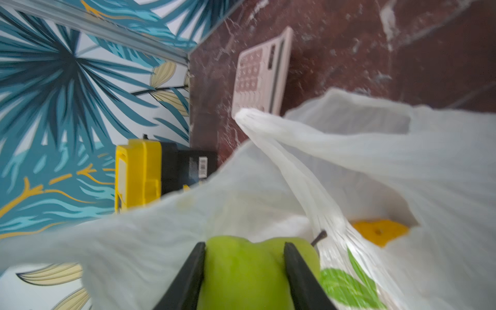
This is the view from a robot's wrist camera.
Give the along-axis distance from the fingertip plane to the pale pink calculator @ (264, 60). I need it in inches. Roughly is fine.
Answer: 10 inches in the pointing direction.
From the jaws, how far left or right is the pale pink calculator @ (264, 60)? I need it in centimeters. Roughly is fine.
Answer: 3 centimeters to the right or so.
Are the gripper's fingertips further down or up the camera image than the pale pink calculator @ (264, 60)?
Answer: The gripper's fingertips are further down in the camera image.
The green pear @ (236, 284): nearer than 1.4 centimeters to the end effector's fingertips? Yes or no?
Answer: No.
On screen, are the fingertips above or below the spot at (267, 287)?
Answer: The fingertips appear above the spot at (267, 287) in the photo.
